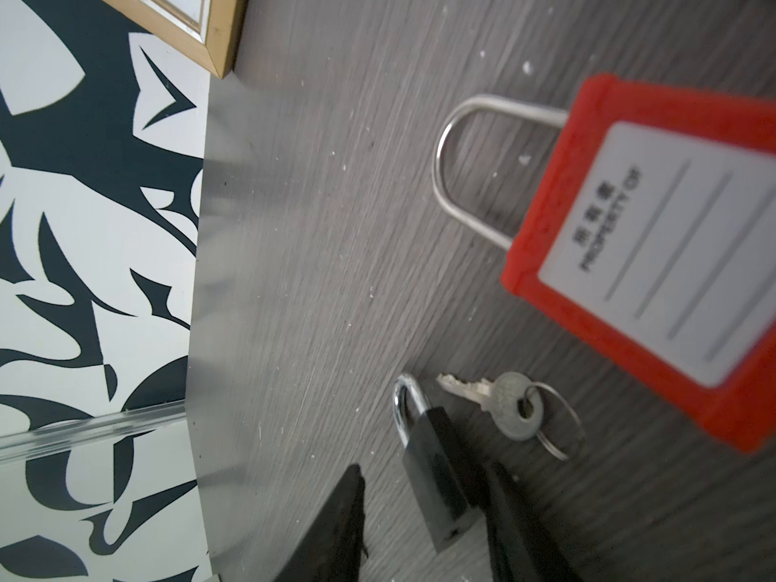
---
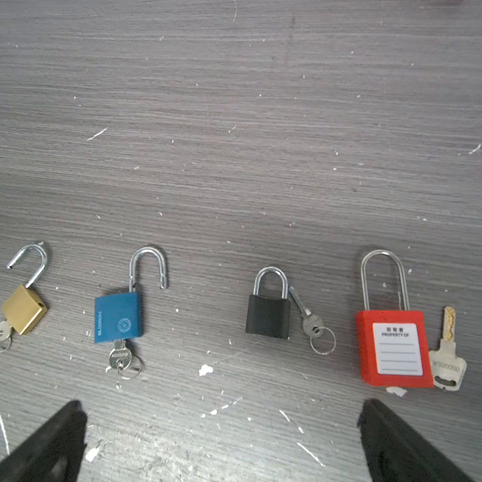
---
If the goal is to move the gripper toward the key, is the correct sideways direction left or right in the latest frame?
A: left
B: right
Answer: B: right
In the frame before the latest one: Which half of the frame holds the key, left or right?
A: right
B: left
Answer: A: right
